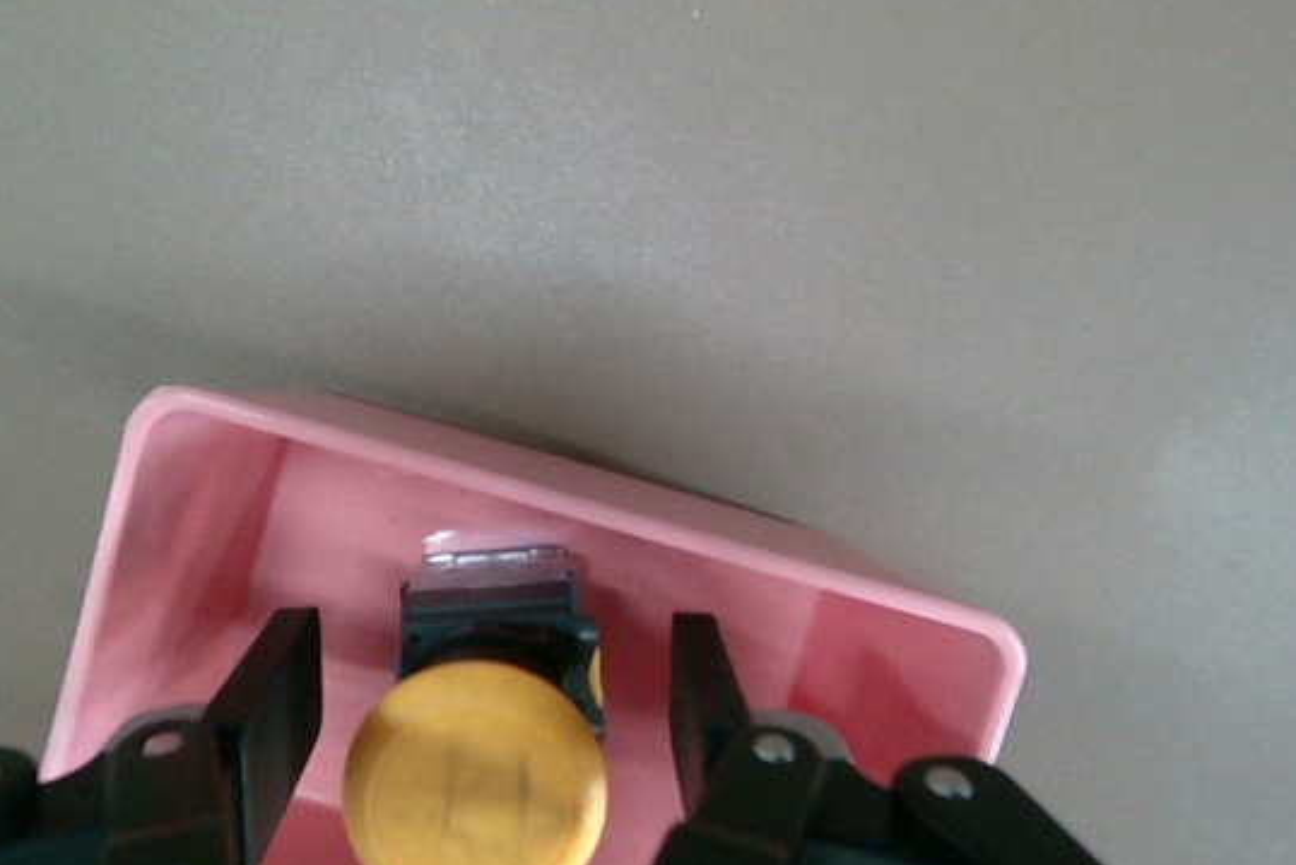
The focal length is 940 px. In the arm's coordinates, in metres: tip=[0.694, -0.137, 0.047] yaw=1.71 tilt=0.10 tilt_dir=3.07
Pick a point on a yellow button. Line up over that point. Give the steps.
Yellow button: at (478, 781)
Spot straight below the gripper: (501, 661)
Error right in the image: about -0.003 m
Error up in the image: about -0.005 m
Image right, in the arm's axes = (cos(yaw), sin(yaw)) = (cos(1.71), sin(1.71)) = (-0.139, 0.990)
Image up, in the arm's axes = (-sin(yaw), cos(yaw)) = (-0.990, -0.139)
Move = error right * image right + error up * image up = -0.003 * (-0.139, 0.990) + (-0.005) * (-0.990, -0.139) = (0.005, -0.002) m
New position = tip + move = (0.694, -0.137) + (0.005, -0.002) = (0.699, -0.139) m
Distance to move = sqrt(0.005^2 + (-0.002)^2) = 0.005 m
Already lined up (within 0.02 m)? 0.005 < 0.02, so yes
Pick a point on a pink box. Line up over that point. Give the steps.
Pink box: at (193, 536)
Spot straight below the gripper: (501, 661)
Error right in the image: about -0.055 m
Error up in the image: about 0.022 m
Image right, in the arm's axes = (cos(yaw), sin(yaw)) = (cos(1.71), sin(1.71)) = (-0.139, 0.990)
Image up, in the arm's axes = (-sin(yaw), cos(yaw)) = (-0.990, -0.139)
Move = error right * image right + error up * image up = -0.055 * (-0.139, 0.990) + 0.022 * (-0.990, -0.139) = (-0.014, -0.058) m
New position = tip + move = (0.694, -0.137) + (-0.014, -0.058) = (0.680, -0.195) m
Distance to move = sqrt((-0.014)^2 + (-0.058)^2) = 0.060 m
Already lined up (within 0.02 m)? 0.060 >= 0.02, so no
